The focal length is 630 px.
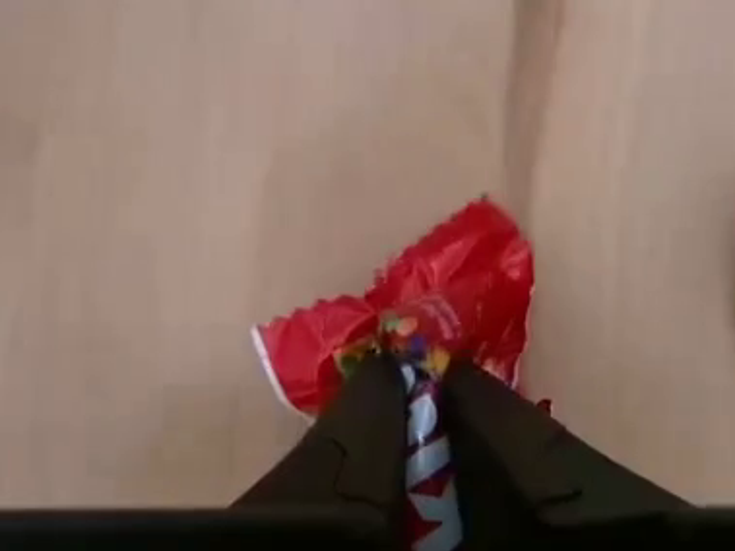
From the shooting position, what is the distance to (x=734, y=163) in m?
0.118

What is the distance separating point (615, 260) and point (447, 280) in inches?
1.37

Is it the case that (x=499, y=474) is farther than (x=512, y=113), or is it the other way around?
(x=512, y=113)

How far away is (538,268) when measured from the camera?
0.386ft

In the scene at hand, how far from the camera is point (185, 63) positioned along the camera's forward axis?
4.93 inches

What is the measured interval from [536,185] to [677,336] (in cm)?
3.8

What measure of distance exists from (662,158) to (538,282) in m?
0.034

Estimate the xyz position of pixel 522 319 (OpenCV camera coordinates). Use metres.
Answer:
(0.027, 0.007, 0.108)

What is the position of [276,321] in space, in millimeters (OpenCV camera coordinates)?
(-16, 8, 109)

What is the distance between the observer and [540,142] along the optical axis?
0.120 meters

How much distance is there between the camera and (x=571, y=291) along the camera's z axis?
11.7 cm

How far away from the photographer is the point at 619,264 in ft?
0.384

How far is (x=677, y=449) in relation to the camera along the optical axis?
0.371 feet

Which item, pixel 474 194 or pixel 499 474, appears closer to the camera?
pixel 499 474

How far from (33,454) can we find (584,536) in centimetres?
10.7

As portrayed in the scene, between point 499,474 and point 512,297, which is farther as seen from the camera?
point 512,297

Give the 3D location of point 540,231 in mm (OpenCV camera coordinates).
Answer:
(32, -8, 118)

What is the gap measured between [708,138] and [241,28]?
0.093 m

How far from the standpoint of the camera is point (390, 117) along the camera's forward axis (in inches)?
4.80

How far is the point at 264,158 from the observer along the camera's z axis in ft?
0.401

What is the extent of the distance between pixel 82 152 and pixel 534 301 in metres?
0.093
